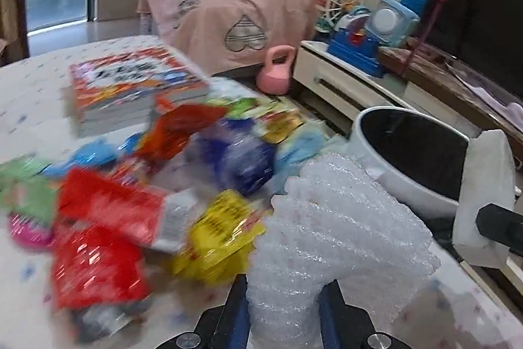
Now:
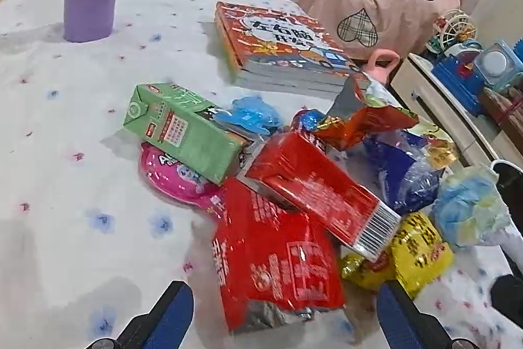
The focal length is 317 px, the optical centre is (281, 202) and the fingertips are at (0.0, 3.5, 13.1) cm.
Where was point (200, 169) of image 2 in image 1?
[44, 218]
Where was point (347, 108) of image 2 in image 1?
[157, 122]
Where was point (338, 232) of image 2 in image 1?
[131, 234]
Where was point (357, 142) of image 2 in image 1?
[182, 147]
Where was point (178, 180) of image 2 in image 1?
[31, 233]
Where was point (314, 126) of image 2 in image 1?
[131, 149]
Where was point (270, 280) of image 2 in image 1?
[69, 288]
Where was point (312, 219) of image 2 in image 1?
[104, 231]
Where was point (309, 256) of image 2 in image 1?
[97, 261]
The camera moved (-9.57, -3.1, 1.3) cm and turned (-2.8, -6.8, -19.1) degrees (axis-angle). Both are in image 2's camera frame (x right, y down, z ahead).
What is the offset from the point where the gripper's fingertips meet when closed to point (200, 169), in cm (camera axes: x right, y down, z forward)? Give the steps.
Match in image 1: (44, 218)
Lens distortion: too large to triangulate
Depth ≈ 19.0 cm
Right of the camera ≈ -5.0 cm
Down from the camera ≈ -2.1 cm
Offset = (right, down, depth) - fingertips = (-5.0, -2.1, 19.0) - (0.0, 3.5, 13.1) = (-5.0, -5.6, 5.9) cm
Between the fingers? no
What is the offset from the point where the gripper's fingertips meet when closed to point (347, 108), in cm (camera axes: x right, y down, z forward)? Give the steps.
Match in image 1: (157, 122)
Lens distortion: too large to triangulate
Depth ≈ 23.7 cm
Right of the camera ≈ 5.2 cm
Down from the camera ≈ -7.4 cm
Offset = (right, down, depth) - fingertips = (5.2, -7.4, 23.7) - (0.0, 3.5, 13.1) = (5.2, -10.9, 10.6) cm
Between the fingers? no
